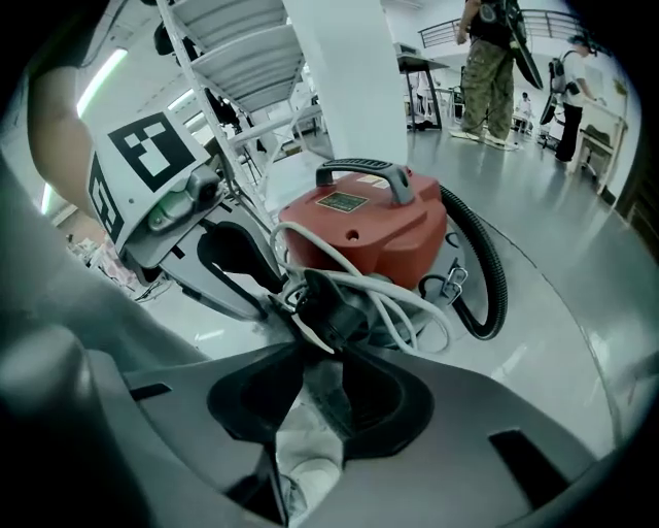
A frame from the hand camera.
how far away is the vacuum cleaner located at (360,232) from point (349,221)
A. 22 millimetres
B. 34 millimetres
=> A
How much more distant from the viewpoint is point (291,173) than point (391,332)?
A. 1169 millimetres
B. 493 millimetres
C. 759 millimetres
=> A
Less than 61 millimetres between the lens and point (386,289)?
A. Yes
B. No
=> B
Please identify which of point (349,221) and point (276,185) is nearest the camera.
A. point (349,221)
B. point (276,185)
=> A
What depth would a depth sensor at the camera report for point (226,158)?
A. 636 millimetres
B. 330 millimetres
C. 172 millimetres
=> A
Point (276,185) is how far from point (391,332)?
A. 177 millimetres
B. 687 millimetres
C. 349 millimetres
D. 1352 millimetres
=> D
